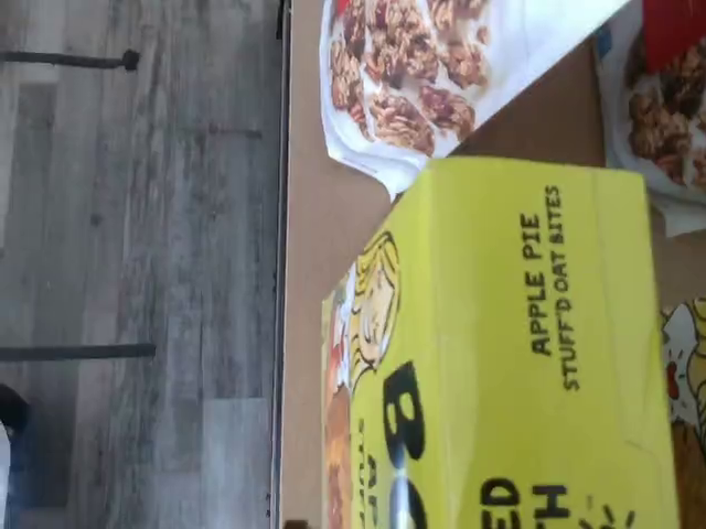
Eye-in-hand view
Report the depth value at the spot at column 205, row 384.
=> The spot at column 205, row 384 sits 96.3 cm from the camera.
Report the depth value at the spot at column 53, row 356.
=> The spot at column 53, row 356 sits 94.4 cm from the camera.
Report the depth value at the spot at column 669, row 339.
=> The spot at column 669, row 339 sits 23.0 cm from the camera.
Report the depth value at the spot at column 368, row 268.
=> The spot at column 368, row 268 sits 18.5 cm from the camera.
Report the depth value at the spot at column 38, row 272.
=> The spot at column 38, row 272 sits 97.0 cm from the camera.
Report the depth value at the spot at column 500, row 23.
=> The spot at column 500, row 23 sits 17.8 cm from the camera.
Any idea how far the spot at column 53, row 356 is from the spot at column 500, row 23?
=> The distance separating the spot at column 53, row 356 and the spot at column 500, row 23 is roughly 91.8 cm.
